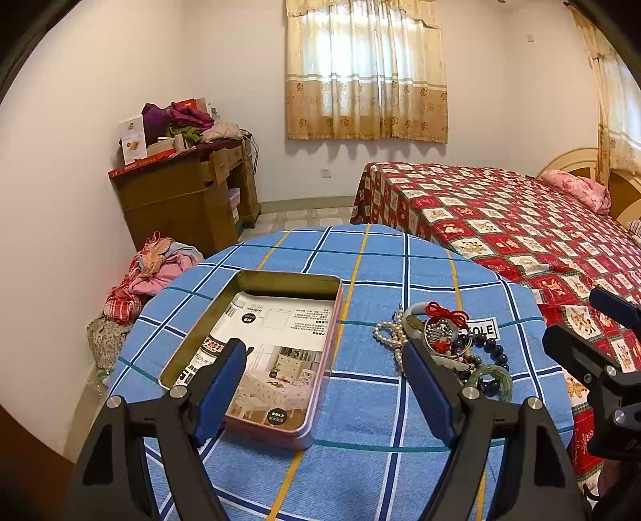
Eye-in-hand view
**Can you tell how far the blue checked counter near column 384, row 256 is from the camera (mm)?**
About 406 mm from the camera.

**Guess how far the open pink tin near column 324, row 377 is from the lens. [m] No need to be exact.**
Estimated at 0.21 m.

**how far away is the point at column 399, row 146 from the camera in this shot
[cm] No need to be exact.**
199 cm.

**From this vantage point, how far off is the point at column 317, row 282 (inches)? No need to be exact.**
Looks like 12 in.

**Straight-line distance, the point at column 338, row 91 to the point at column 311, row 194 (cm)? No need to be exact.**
I'd say 101 cm.

